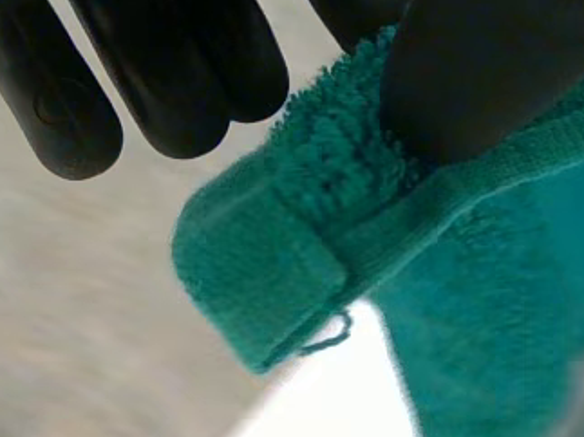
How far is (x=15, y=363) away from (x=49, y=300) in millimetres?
66

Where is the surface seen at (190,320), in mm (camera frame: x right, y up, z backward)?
(-98, -98, -692)

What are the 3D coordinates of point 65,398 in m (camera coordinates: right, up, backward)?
(-0.213, -0.169, -0.673)

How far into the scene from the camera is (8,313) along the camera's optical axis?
25.52 inches

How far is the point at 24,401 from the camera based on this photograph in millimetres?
663

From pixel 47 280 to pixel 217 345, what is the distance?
174 mm

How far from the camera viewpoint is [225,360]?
0.71m

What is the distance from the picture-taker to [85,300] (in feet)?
2.18

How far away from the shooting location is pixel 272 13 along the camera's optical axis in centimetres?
67.2

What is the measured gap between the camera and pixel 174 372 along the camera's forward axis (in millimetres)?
697

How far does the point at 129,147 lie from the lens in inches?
25.77

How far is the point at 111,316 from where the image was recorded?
67.3 cm

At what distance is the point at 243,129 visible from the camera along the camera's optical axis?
676 millimetres

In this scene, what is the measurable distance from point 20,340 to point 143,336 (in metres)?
0.11

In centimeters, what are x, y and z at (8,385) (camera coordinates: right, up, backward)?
(-26.3, -15.4, -65.8)
